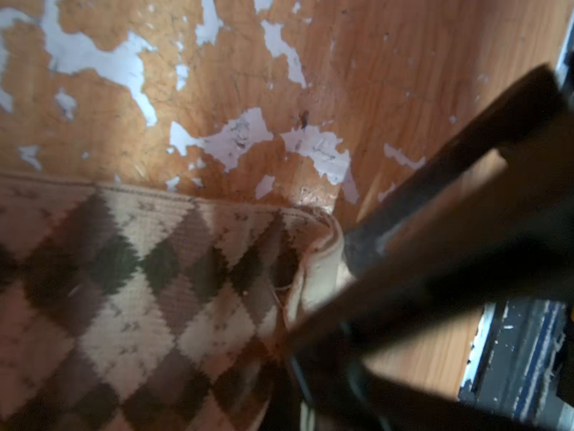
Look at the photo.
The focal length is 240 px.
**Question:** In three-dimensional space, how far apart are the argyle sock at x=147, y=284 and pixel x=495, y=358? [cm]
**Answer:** Somewhere around 19.7 centimetres.

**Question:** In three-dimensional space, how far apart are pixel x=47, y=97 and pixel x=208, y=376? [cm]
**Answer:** Somewhere around 9.3 centimetres.

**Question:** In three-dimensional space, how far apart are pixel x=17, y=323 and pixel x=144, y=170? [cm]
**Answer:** Somewhere around 5.0 centimetres.

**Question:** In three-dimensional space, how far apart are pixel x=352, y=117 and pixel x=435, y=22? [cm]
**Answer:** Somewhere around 5.2 centimetres.

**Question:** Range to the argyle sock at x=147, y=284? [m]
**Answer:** Roughly 0.079 metres from the viewpoint.

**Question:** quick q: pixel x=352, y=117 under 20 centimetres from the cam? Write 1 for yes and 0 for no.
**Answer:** 1

